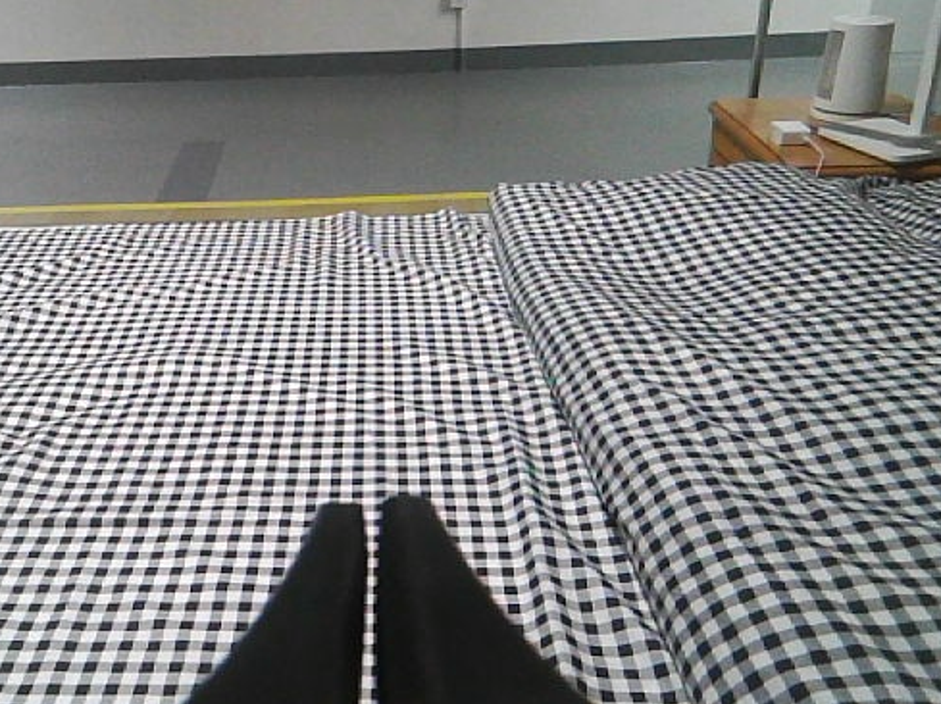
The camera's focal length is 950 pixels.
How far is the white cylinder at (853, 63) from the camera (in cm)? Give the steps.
Real span ≈ 18.4 cm
Opposite edges: (847, 112), (860, 15)
Span in pixels = √((860 - 847)² + (112 - 15)²) = 98 px
Depth = focal length × real span / span in pixels = 950 × 18.4 / 98 = 178.4 cm
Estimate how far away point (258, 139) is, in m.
3.936
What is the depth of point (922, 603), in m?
0.610
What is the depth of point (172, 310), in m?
1.234
